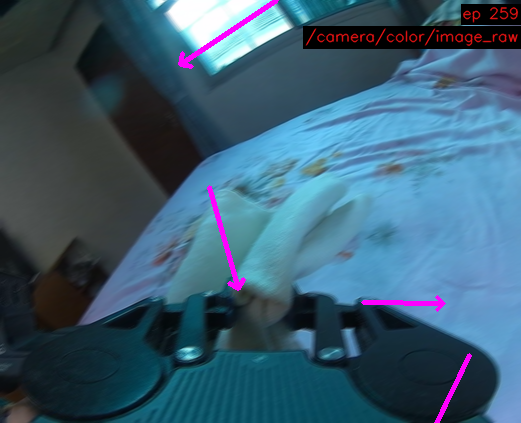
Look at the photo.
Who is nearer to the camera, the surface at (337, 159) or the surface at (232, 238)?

the surface at (232, 238)

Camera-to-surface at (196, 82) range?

about 1741 mm

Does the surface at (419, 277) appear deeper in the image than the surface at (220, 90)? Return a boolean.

false

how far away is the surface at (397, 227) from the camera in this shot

about 283 mm

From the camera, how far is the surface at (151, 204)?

about 2613 mm

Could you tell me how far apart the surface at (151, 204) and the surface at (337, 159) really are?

about 2537 mm

